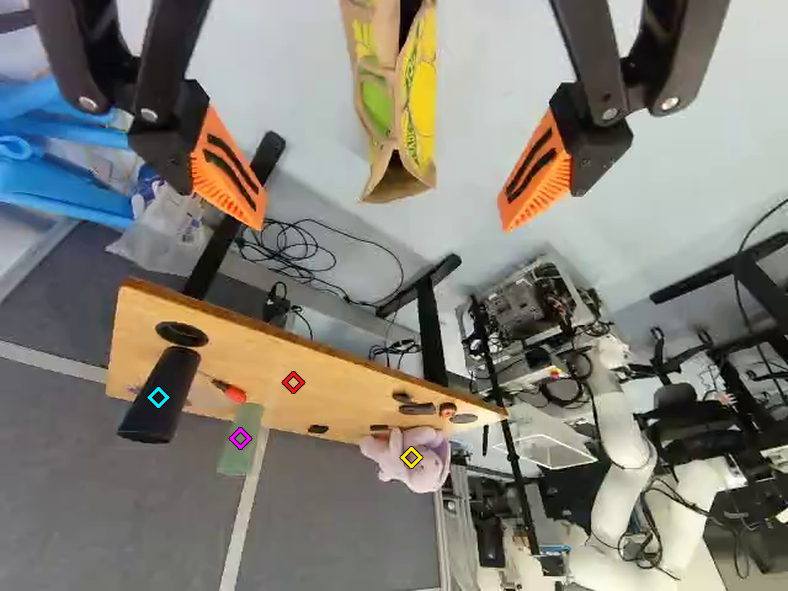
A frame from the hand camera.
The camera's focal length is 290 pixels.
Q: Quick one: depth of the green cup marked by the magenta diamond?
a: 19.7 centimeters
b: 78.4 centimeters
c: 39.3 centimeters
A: b
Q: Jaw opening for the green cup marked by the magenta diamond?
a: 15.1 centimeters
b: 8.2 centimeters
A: b
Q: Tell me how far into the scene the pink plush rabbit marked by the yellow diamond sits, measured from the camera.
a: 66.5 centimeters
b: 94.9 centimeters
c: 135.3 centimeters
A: b
